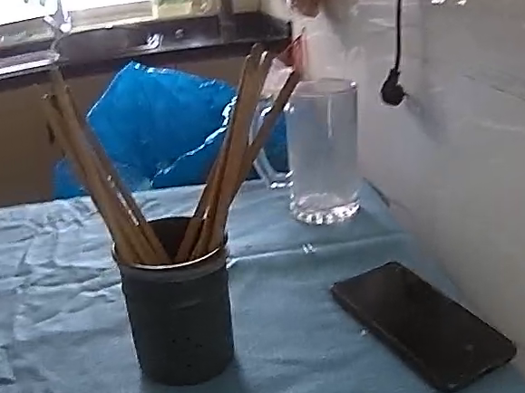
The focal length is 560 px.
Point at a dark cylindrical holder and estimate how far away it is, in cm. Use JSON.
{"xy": [177, 309], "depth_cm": 36.5}
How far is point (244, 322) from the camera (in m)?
0.465
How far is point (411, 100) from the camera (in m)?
0.820
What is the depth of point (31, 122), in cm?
151.1
